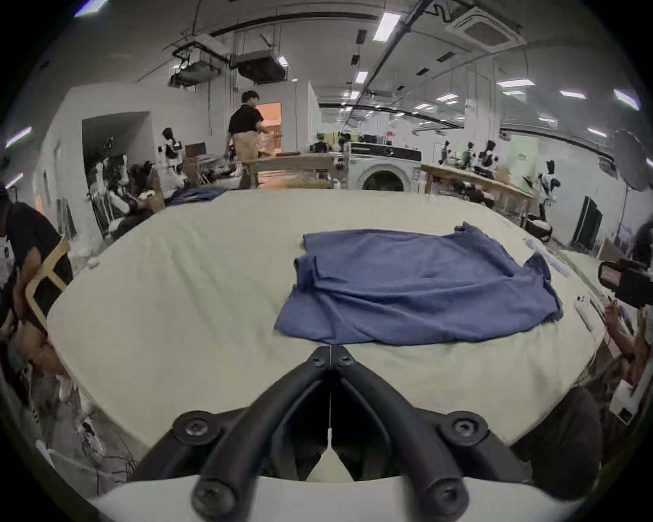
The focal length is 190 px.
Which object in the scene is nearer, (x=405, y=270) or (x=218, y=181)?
(x=405, y=270)

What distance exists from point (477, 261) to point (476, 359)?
0.295 m

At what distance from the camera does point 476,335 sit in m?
0.215

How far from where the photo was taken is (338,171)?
1.563 m

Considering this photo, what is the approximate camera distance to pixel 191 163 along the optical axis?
3.417 metres

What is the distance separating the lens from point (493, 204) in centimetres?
310.3

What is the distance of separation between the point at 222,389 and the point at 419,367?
0.233 m

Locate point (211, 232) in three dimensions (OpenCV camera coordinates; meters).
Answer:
(-0.342, -0.086, 0.505)

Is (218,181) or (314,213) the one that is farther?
(218,181)

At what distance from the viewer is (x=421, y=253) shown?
410mm

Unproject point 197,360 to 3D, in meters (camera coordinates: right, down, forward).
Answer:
(-0.168, 0.128, 0.193)

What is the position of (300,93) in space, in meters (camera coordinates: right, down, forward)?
(-0.816, -5.132, 4.411)

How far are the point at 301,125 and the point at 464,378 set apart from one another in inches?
259.82

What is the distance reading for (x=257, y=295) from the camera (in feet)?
0.995

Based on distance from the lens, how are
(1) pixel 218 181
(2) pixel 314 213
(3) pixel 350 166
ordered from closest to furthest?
(2) pixel 314 213 < (3) pixel 350 166 < (1) pixel 218 181

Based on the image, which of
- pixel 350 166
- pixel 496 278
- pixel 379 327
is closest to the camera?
pixel 379 327

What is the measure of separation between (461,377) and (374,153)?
1462 mm

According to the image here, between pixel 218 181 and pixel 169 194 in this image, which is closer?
pixel 169 194

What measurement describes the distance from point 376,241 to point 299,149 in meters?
6.182

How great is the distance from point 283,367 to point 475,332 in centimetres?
27.2

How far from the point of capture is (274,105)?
4632 millimetres

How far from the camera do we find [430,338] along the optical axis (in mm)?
224

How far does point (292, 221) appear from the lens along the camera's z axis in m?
0.578
